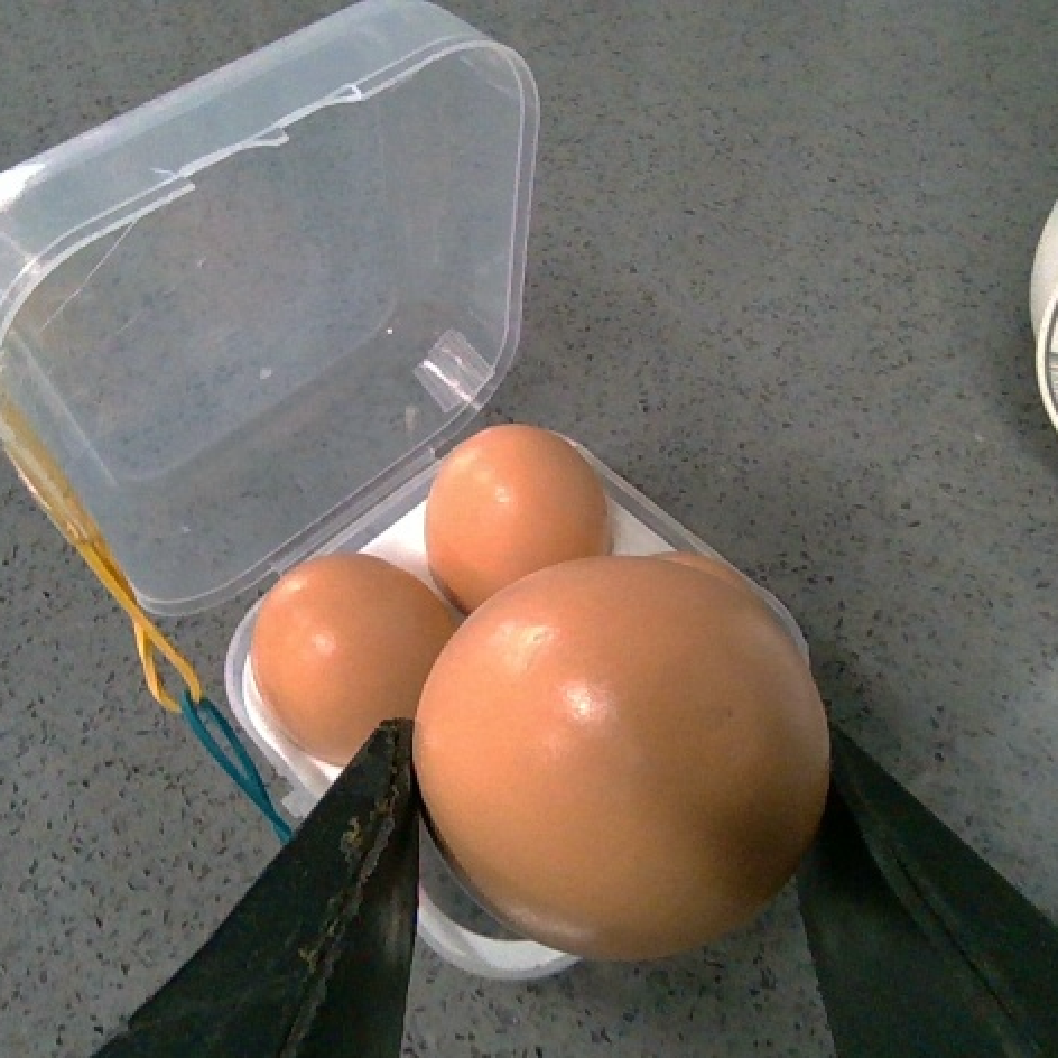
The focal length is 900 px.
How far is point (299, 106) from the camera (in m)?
0.126
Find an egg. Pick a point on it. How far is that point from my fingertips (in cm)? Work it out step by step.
Where the fingertips would meet: pixel (584, 749), depth ≈ 10.0 cm
Egg: pixel (619, 727), depth ≈ 7.9 cm
Ahead = object depth - fingertip depth = 7.9 - 10.0 = -2.1 cm
Right of the fingertips ≈ 0.1 cm
Down from the fingertips ≈ -0.7 cm
Distance = sqrt(ahead^2 + right^2 + down^2) = sqrt((-2.1)^2 + 0.1^2 + (-0.7)^2) = 2.2 cm
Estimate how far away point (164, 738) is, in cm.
21.9
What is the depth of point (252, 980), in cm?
6.2
